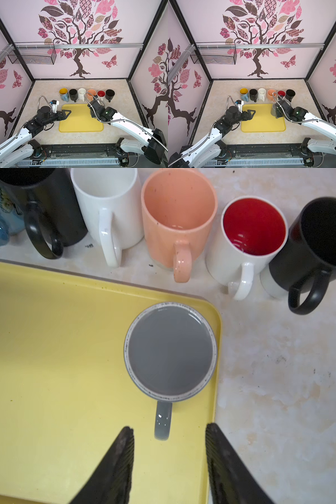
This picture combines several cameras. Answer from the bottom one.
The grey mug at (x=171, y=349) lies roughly 7 cm from the fingertips.
